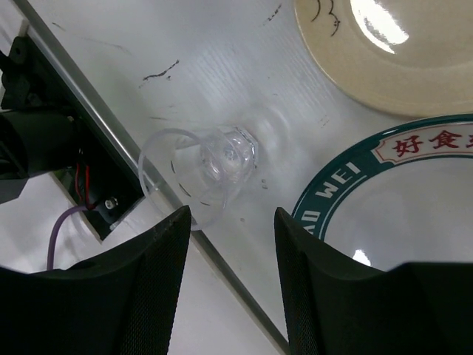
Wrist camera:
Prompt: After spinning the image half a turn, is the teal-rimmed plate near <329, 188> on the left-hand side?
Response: yes

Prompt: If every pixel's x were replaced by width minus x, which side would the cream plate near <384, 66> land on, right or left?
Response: left

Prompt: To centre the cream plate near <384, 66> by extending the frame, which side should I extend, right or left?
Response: right

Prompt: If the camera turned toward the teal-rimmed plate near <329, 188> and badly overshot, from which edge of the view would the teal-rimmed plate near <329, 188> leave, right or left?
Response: left

